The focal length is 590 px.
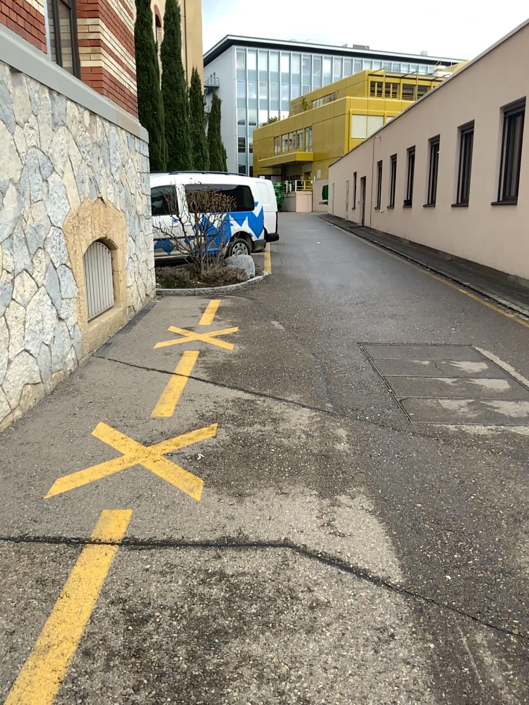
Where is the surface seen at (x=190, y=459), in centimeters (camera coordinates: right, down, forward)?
(-43, 67, 343)

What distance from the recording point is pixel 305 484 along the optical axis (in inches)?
126

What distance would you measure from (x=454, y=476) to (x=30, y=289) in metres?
3.07

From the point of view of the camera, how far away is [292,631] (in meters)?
2.12

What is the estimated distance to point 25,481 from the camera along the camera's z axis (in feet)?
10.4

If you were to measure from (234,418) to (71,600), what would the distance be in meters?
1.97

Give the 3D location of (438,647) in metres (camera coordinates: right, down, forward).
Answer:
(0.62, 1.07, 2.07)

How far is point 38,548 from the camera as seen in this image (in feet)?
8.50

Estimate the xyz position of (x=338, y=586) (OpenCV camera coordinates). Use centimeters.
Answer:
(30, 97, 237)

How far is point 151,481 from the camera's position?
318 cm

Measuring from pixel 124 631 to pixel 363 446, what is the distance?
2.00 meters

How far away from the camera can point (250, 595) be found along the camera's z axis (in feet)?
7.58

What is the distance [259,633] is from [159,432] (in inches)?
75.8

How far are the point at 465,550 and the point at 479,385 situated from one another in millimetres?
2562

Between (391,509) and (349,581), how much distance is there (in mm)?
643

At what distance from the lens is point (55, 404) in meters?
4.32

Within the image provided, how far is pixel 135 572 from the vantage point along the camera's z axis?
2.43m

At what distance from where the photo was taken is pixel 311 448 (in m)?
3.65
